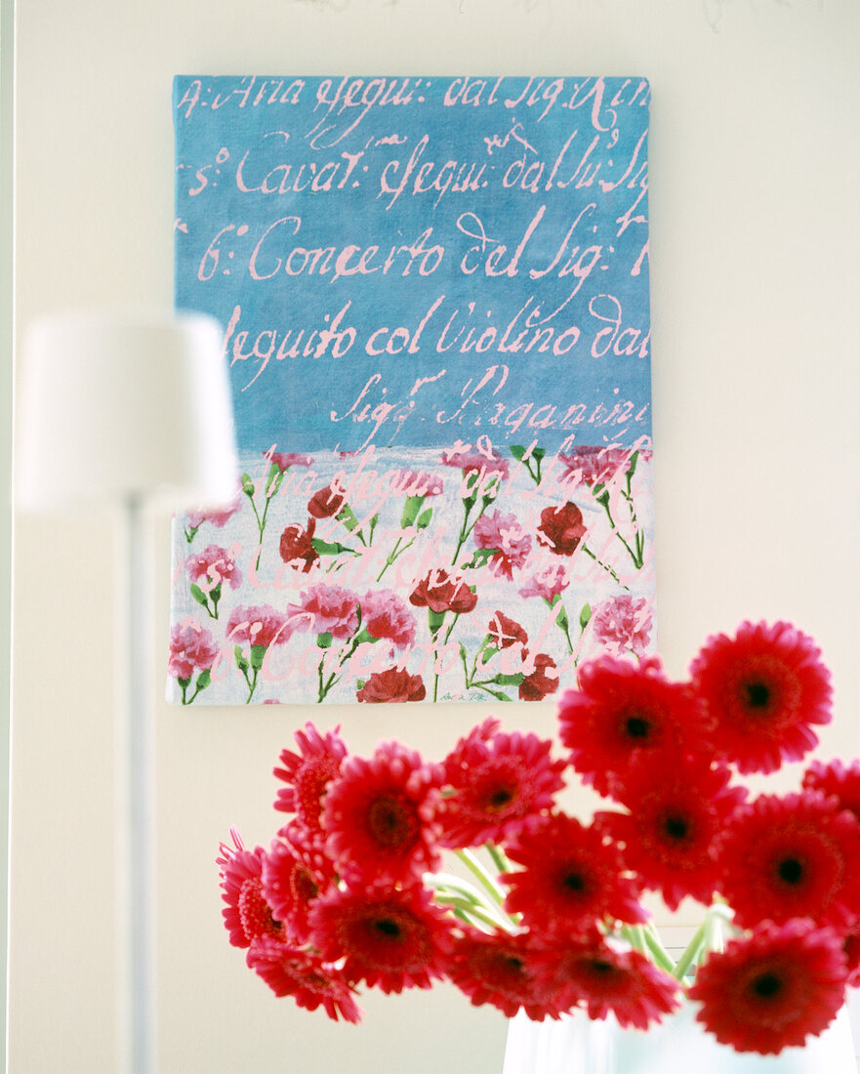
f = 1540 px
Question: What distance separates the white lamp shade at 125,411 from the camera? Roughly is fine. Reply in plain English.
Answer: The distance from the camera to the white lamp shade at 125,411 is 1.4 m.

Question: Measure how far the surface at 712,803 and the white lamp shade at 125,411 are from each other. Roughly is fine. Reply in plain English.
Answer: As the crow flies, the surface at 712,803 to the white lamp shade at 125,411 is 0.6 m.

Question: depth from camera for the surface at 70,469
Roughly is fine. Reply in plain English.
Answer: The surface at 70,469 appears at a camera distance of 1.4 m.

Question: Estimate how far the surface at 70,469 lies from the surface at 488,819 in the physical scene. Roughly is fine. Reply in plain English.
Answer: The surface at 488,819 and the surface at 70,469 are 0.5 m apart.

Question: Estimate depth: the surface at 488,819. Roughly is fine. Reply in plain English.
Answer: The picture puts the surface at 488,819 at a depth of 1.3 m.

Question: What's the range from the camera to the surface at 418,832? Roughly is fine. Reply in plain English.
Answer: The surface at 418,832 appears at a camera distance of 1.3 m.

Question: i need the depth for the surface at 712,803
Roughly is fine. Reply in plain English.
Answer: The scene depth at the surface at 712,803 is 1.3 m.

